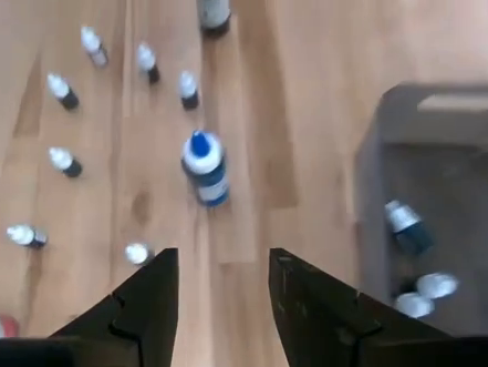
distance from fingertips to the small white-capped bottle at (65, 162): 275 millimetres
the whitish cap at (414, 305) relative to gripper: 154 millimetres right, 110 millimetres down, 125 millimetres forward
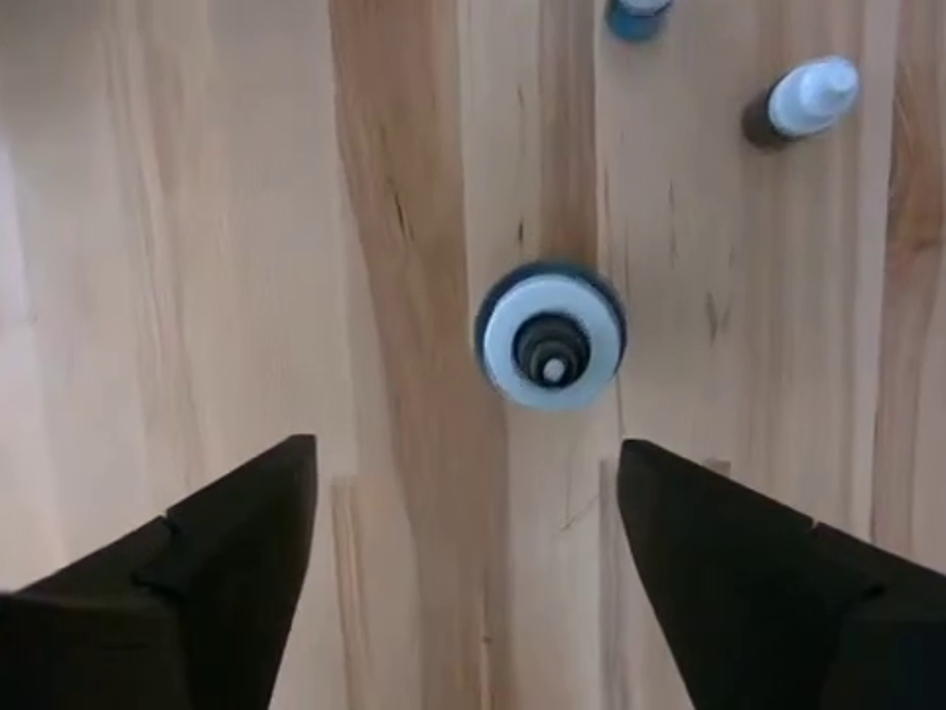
distance from fingertips to the small bottle at (801, 107): 135 millimetres
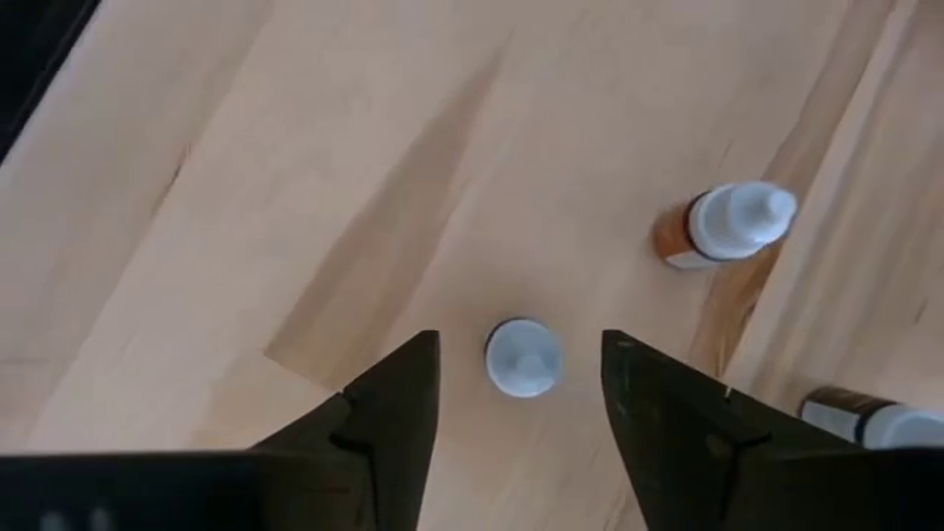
distance from fingertips to the white-capped bottle at (716, 229): 53 millimetres
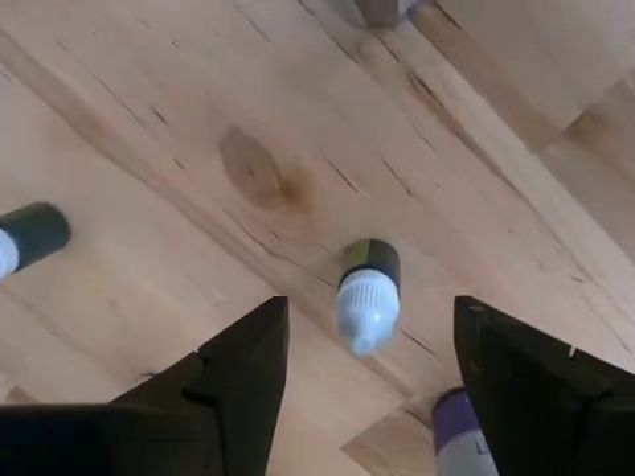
distance from fingertips to the purple-capped bottle at (465, 458): 64 millimetres
